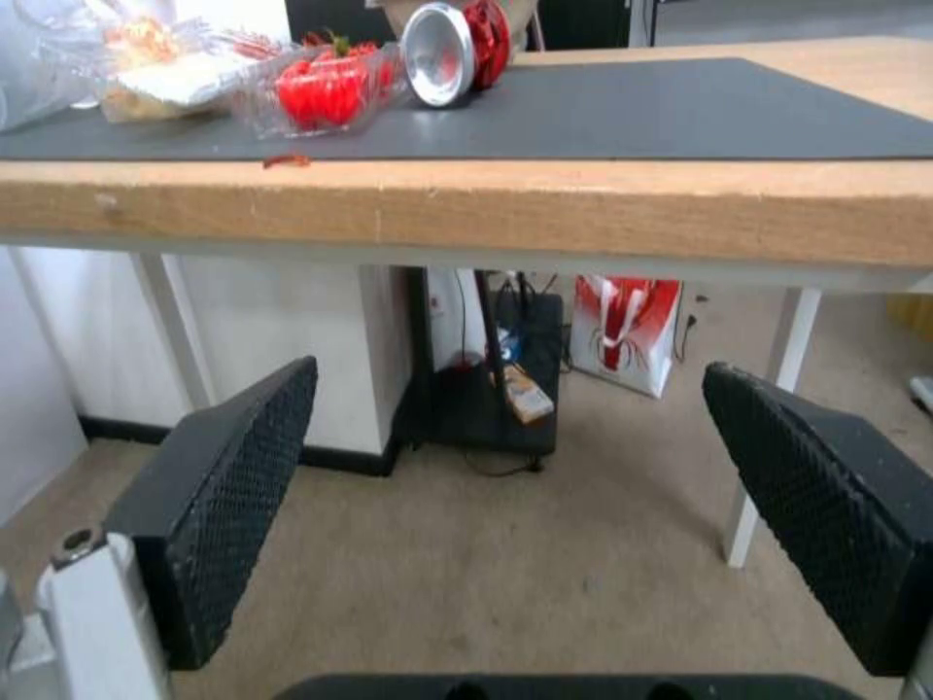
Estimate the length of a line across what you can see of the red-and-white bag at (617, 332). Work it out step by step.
Actual size ≈ 28.7 cm
Edge pixels: (571, 327), (673, 340)
Size in pixels = √((673 - 571)² + (340 - 327)²) = 103 px
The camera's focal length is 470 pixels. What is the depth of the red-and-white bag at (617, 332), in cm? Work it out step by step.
Depth = focal length · actual size / size in pixels = 470 · 28.7 / 103 = 131.0 cm
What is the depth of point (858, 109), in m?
0.228
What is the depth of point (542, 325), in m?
1.492
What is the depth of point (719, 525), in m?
1.008
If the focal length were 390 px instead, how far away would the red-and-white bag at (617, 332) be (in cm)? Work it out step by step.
Depth = focal length · actual size / size in pixels = 390 · 28.7 / 103 = 108.7 cm
